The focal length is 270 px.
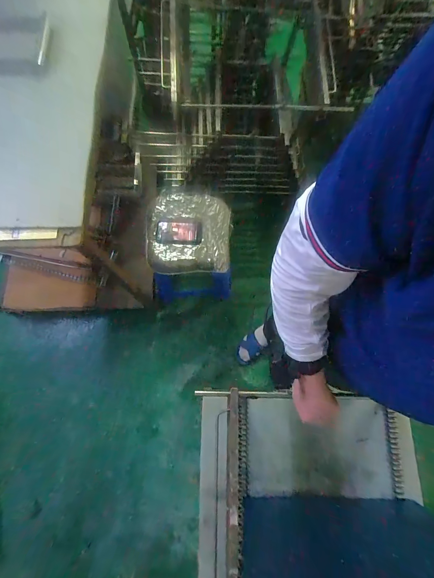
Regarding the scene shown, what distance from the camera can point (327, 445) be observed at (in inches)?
30.02

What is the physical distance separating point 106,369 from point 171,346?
29.8cm

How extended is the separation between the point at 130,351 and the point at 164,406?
29.7 cm

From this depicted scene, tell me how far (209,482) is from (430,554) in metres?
0.46

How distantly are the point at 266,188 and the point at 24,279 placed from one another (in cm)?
117.8

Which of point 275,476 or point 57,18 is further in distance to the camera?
point 57,18

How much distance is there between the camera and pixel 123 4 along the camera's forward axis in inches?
36.89

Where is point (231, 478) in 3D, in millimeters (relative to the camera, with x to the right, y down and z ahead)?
(28, 370, 517)

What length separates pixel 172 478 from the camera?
3.752 ft

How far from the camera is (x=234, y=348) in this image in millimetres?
1270

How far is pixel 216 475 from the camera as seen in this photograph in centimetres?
69.9

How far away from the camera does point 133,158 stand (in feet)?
4.49

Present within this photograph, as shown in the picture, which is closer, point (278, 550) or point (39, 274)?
point (278, 550)

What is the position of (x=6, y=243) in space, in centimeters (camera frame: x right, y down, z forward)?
(-44.0, -9.5, 55.5)

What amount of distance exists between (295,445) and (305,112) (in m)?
1.06

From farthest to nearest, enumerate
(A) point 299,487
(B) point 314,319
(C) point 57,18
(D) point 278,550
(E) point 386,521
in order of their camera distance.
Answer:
(C) point 57,18
(A) point 299,487
(E) point 386,521
(D) point 278,550
(B) point 314,319

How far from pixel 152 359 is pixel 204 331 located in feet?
0.89

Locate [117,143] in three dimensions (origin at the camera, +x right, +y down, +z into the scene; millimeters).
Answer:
(-488, -713, 1298)

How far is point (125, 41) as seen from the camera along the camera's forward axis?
1057mm

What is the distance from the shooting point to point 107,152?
1.31 meters

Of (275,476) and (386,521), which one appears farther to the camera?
(275,476)

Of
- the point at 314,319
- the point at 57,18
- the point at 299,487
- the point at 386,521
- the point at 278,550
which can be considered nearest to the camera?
the point at 314,319

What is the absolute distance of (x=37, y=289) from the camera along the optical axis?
46.28 inches
